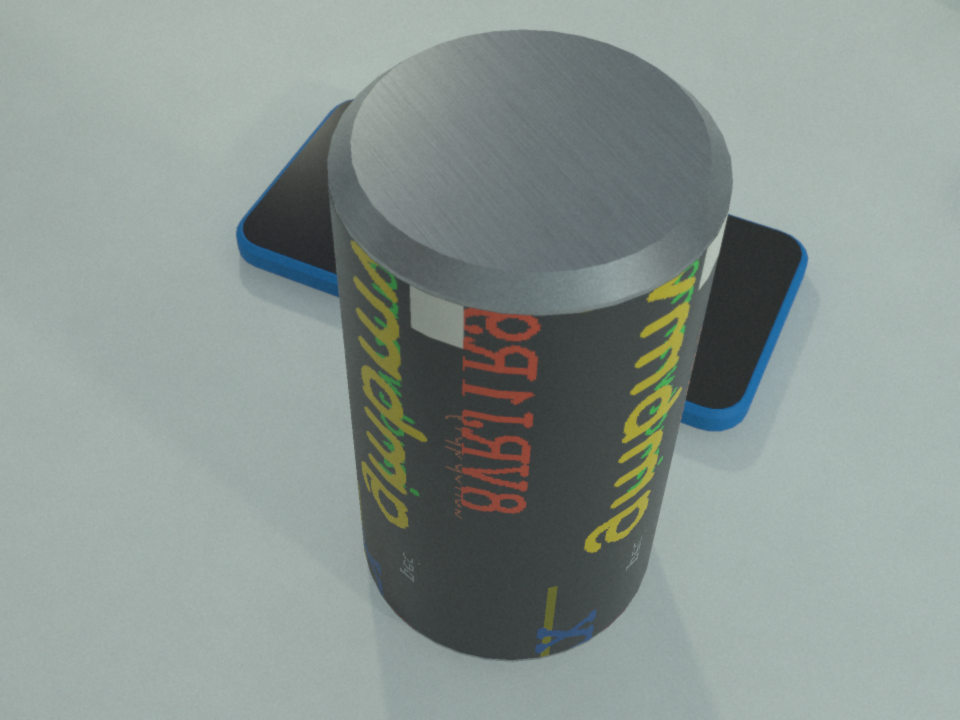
Has the can at [520, 327] got more than 90 millimetres of space between it and the camera?
A) No
B) Yes
Answer:
B) Yes
Has the spot at pixel [195, 166] got more than 700 millimetres of space between it and the camera?
A) No
B) Yes
Answer:
A) No
Has the spot at pixel [937, 418] got more than 710 millimetres of space between it and the camera?
A) No
B) Yes
Answer:
A) No
Has the spot at pixel [567, 195] got more than 400 millimetres of space between it and the camera?
A) Yes
B) No
Answer:
B) No
